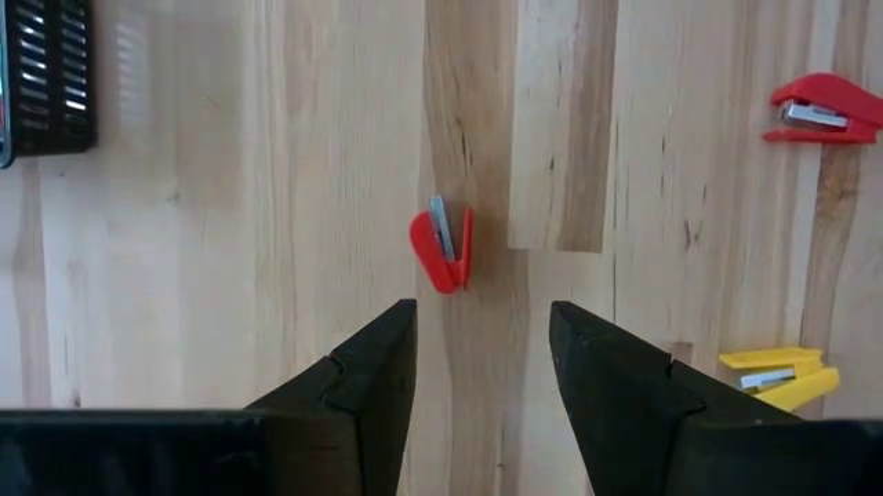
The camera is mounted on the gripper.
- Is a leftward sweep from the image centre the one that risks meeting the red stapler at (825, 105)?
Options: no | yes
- no
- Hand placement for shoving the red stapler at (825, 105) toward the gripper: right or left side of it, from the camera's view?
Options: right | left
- right
